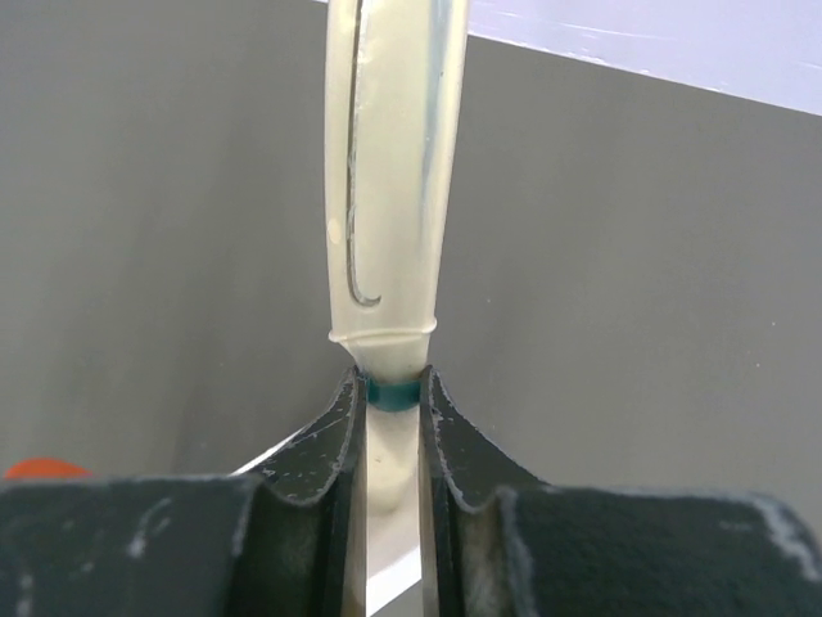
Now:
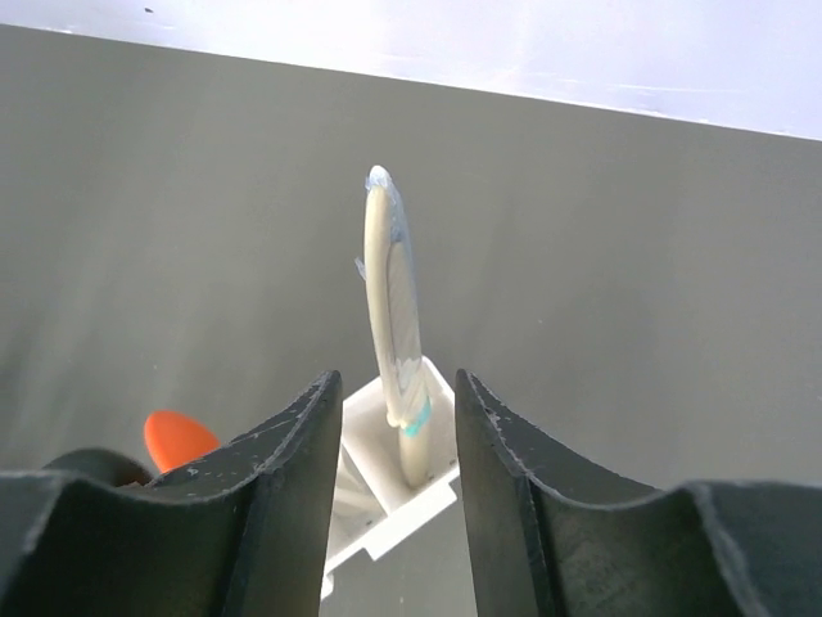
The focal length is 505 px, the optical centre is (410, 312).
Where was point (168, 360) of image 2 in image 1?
[8, 378]
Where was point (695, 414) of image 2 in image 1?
[647, 390]
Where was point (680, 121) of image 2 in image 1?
[621, 70]
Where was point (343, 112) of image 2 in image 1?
[229, 36]
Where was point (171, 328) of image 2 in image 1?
[6, 333]
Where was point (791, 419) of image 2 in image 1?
[731, 387]
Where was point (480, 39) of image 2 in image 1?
out of view
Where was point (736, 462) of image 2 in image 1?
[686, 435]
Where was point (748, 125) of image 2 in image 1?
[686, 79]
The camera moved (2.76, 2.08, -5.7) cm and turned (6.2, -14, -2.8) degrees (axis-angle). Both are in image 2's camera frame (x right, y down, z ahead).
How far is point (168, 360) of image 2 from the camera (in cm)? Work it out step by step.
Same point in image 1: (8, 378)
Lens distortion: small
Without the rotation = (8, 378) rotated by (-6.2, 14, 2.8) degrees = (172, 407)
Disparity in y = 407 - 360 = 47 px
Pixels from centre = 407 - 312 = 95 px
Depth = (focal length * move down - pixels from centre * move ahead) / disparity = (505 * 2.08 - 95 * (-5.7)) / 47 = (1050.4 - (-541.5)) / 47 = 1591.9 / 47 = 33.9 cm
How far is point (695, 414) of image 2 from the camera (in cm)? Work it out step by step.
Same point in image 1: (647, 390)
Lens distortion: small
Without the rotation = (647, 390) rotated by (-6.2, 14, 2.8) degrees = (824, 483)
Disparity in x = 824 - 695 = 129 px
Pixels from centre = 824 - 410 = 414 px
Depth = (focal length * move right - pixels from centre * move ahead) / disparity = (505 * 2.76 - 414 * (-5.7)) / 129 = (1393.8 - (-2359.8)) / 129 = 3753.6 / 129 = 29.1 cm
